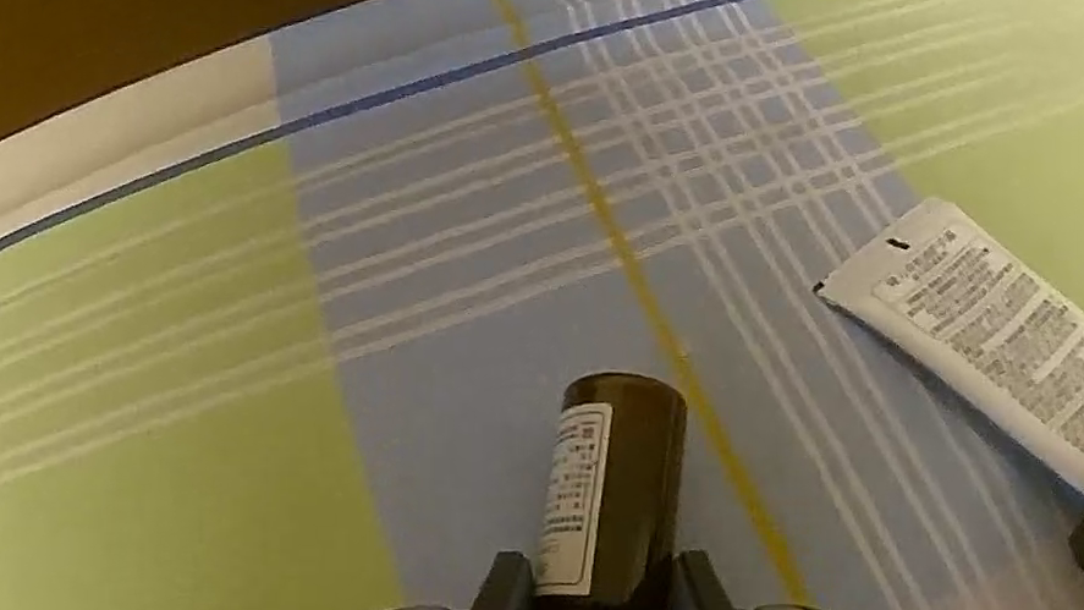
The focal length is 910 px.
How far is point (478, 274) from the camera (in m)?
0.209
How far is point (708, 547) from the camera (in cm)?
17.6
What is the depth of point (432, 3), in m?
0.257
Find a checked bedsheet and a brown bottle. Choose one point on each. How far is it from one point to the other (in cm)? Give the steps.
Checked bedsheet: at (119, 358), depth ~ 20.0 cm
Brown bottle: at (616, 487), depth ~ 15.1 cm
Offset in the image plane ~ 12.2 cm
Depth offset = 20.0 - 15.1 = 4.9 cm
Straight-line distance = sqrt(offset in the image plane**2 + depth offset**2) = sqrt(12.2**2 + 4.9**2) = 13.1 cm
